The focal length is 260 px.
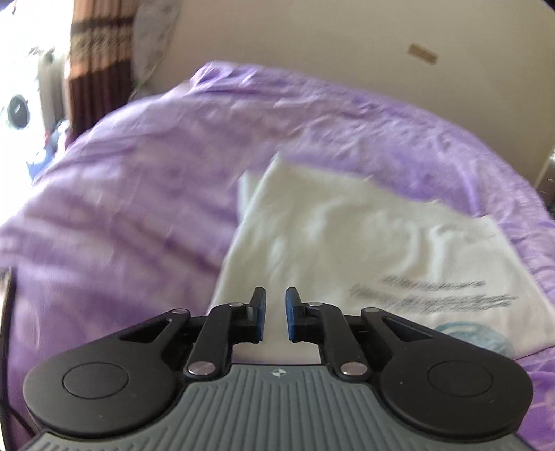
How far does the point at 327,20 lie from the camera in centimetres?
131.5

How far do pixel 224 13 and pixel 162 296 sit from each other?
6.312 feet

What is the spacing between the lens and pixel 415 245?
1.035ft

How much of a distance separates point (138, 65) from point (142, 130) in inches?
62.45

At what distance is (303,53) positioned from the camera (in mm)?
1486

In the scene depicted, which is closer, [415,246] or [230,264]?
[230,264]

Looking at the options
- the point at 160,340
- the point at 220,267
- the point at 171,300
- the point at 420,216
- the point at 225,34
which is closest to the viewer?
the point at 160,340

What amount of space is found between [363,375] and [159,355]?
55 millimetres

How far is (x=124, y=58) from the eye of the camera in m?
1.17

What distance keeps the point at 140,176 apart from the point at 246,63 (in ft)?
5.59

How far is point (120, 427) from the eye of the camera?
0.03m

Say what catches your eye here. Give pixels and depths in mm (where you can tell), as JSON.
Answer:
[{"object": "white T-shirt", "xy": [347, 236]}, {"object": "purple bedsheet", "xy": [139, 173], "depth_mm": 259}]

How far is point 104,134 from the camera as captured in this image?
30.1 centimetres

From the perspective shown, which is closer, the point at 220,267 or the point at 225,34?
the point at 220,267

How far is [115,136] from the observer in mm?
300

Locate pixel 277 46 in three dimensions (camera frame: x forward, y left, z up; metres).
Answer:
(1.460, -0.003, 1.278)

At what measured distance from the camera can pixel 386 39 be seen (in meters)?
1.35

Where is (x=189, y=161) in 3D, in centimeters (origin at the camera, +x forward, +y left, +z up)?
(32.5, 11.7, 9.3)
